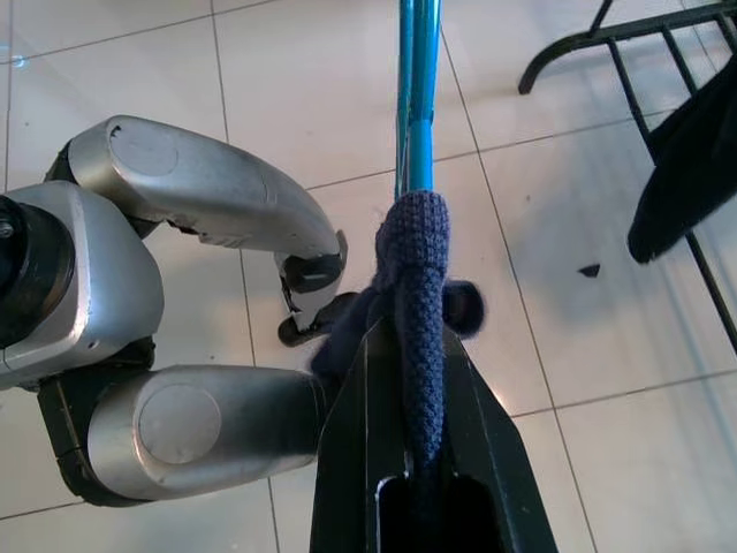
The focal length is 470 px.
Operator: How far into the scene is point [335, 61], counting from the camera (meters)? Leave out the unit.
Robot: 0.902
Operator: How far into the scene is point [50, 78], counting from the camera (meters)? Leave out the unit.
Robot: 0.955
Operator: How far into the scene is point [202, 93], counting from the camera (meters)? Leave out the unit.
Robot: 0.907
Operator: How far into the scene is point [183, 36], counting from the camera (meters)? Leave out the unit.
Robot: 0.955
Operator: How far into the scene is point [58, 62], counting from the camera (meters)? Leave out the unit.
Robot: 0.966
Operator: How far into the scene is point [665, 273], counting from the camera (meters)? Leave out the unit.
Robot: 0.773
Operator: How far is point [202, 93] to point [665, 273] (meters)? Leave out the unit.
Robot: 0.892
